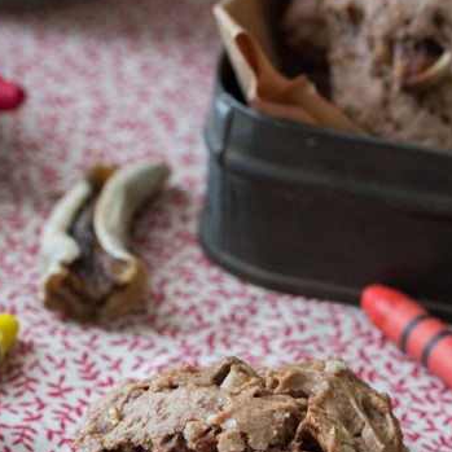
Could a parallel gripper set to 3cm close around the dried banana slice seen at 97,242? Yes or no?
Yes.
